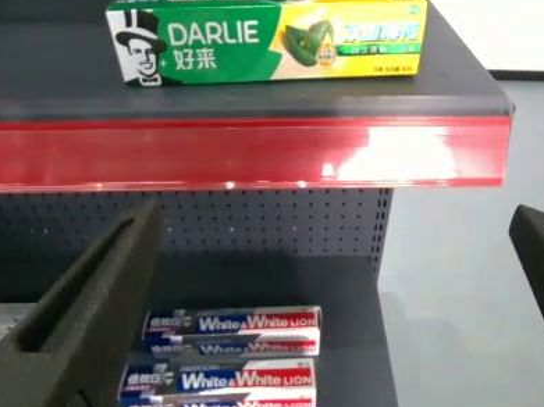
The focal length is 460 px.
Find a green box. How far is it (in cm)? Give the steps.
Pixel: (265, 39)
Edge pixels: (113, 39), (425, 34)
Apparent size = √((425 - 113)² + (39 - 34)²) = 312 px
Actual size ≈ 18.6 cm
Distance from the camera = focal length × actual size / apparent size = 460 × 18.6 / 312 = 27.4 cm
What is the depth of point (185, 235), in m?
0.696
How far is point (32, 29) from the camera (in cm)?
36.9
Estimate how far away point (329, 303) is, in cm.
65.6
